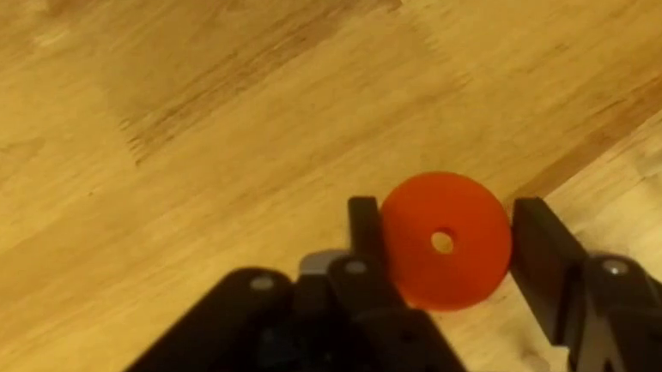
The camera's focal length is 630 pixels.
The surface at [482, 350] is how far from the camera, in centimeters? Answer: Approximately 22.7 cm.
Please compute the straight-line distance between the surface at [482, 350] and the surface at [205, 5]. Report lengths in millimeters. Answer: Close to 184 mm.
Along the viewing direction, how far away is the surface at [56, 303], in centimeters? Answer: It's about 26.1 cm away.
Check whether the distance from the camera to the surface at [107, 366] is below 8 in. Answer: no
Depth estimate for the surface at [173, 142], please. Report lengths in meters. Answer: It's about 0.266 m away.
